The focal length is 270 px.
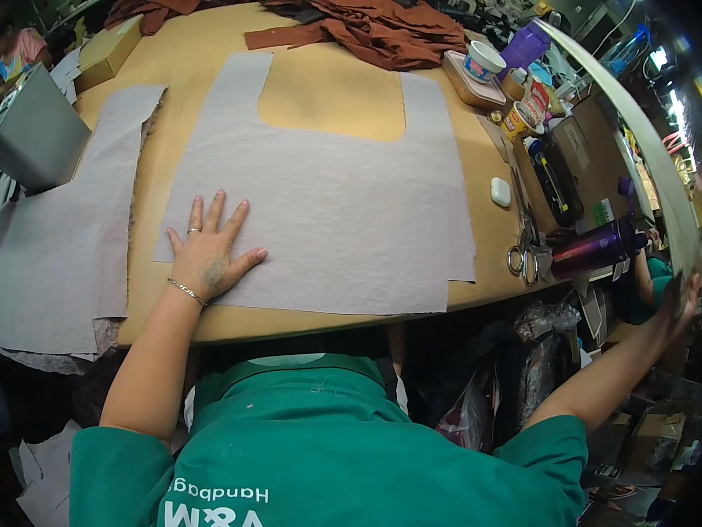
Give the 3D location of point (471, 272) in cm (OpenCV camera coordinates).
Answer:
(18.7, 1.4, 39.0)

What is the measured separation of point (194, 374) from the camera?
0.359 m

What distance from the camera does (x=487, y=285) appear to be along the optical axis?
390mm

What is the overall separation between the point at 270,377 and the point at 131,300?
0.221 metres

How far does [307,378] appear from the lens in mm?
301

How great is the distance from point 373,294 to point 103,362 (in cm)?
48.3

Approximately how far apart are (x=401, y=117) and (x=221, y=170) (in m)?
0.331

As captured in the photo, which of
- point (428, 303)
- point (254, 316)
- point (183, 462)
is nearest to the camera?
point (183, 462)

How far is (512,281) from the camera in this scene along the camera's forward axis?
0.409m

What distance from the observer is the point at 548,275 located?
16.97 inches

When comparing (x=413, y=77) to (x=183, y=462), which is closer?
(x=183, y=462)

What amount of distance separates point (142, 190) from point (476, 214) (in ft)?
1.777

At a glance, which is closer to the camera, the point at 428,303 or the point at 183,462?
the point at 183,462

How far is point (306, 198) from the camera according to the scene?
36.4 cm

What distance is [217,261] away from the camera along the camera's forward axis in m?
0.284

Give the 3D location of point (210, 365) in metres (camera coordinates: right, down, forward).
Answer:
(-0.216, 0.160, 0.358)

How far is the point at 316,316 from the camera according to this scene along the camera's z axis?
1.077 feet

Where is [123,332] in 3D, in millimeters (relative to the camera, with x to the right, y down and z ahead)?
(-308, 94, 262)

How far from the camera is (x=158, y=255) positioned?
297 mm

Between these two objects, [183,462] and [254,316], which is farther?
[254,316]

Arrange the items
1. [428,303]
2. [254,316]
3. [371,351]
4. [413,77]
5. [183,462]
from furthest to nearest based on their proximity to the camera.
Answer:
[413,77] > [371,351] > [428,303] > [254,316] > [183,462]

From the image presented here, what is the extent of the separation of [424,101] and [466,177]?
0.635ft

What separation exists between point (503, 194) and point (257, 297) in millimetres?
453
